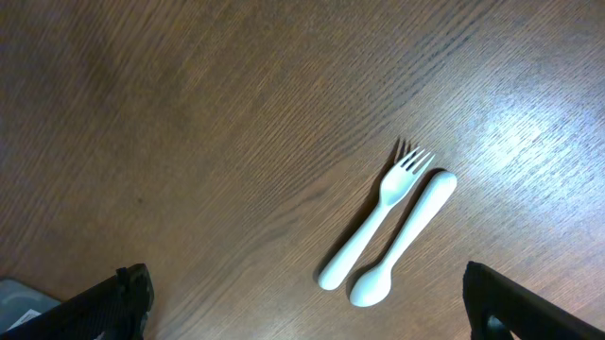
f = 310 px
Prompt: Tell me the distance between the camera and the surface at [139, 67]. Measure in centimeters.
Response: About 22.8 centimeters

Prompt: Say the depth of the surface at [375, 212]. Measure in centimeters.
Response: About 26.3 centimeters

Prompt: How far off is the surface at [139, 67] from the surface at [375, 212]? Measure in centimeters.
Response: About 22.0 centimeters

